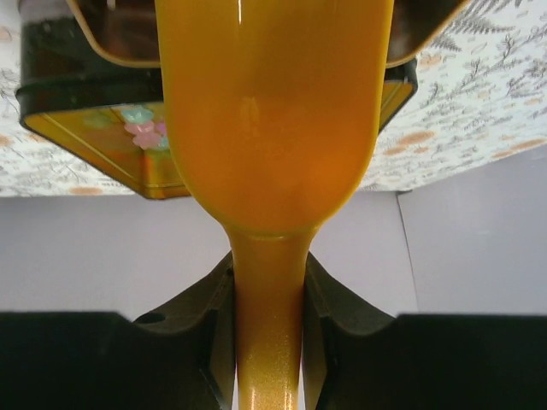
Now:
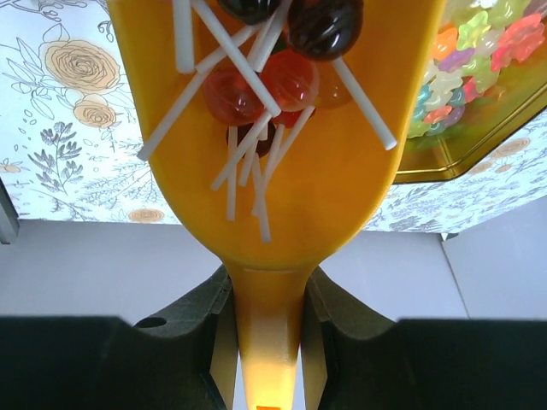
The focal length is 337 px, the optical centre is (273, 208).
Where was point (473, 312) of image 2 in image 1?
[416, 268]
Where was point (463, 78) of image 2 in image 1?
hidden
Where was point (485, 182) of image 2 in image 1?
[411, 163]
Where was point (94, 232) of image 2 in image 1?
[48, 199]
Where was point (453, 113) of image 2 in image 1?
hidden
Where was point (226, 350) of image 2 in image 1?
on the gripper
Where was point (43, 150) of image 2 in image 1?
out of view
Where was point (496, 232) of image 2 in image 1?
[445, 198]
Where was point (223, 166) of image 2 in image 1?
out of view
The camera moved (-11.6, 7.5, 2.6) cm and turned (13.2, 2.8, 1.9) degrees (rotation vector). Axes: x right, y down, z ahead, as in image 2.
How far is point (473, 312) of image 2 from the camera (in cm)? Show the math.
Match in image 1: (416, 268)
Lens distortion: small
With the camera's turn undone = (416, 268) rotated by (-13.2, -2.8, -1.9) degrees = (409, 346)
Shift in x = 409 − 473 = -64 px
Pixels from centre = 409 − 273 = 136 px
Depth = (focal length × move right − pixels from centre × move ahead) ÷ shift = (337 × (-11.6) − 136 × 2.6) ÷ (-64) = (-3909.2 − 353.6) ÷ (-64) = -4262.8 ÷ (-64) = 66.6 cm
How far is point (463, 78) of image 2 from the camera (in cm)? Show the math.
Match in image 1: hidden, so can't triangulate
Estimated depth ≈ 23.0 cm
